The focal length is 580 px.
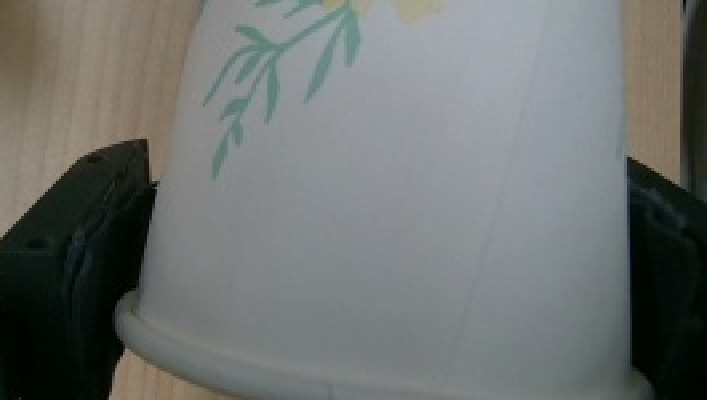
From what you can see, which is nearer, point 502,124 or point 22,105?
point 502,124

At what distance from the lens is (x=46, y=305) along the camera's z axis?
0.063 metres

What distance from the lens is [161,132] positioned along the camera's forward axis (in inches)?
7.04

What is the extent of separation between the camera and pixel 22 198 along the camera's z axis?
0.165 metres

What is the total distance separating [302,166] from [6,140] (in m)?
0.151

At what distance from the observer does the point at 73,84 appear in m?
0.171

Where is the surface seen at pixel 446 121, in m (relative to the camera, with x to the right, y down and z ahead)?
(0.008, -0.007, 0.054)

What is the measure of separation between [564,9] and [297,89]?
0.029 m

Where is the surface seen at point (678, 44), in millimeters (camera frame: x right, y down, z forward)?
(127, -62, 238)

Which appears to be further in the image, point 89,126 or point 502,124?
point 89,126

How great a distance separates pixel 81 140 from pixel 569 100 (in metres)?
0.154

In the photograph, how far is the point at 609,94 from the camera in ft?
0.211

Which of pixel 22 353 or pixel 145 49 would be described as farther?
pixel 145 49

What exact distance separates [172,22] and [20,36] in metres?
0.047

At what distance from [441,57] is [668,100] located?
21.4cm

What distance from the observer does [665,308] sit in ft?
0.231

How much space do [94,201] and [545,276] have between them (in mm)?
56

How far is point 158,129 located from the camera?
0.178 m

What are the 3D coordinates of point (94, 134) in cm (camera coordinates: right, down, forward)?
(-8.1, -2.0, 17.3)

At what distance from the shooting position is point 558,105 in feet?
0.193

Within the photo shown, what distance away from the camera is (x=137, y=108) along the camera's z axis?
0.177m
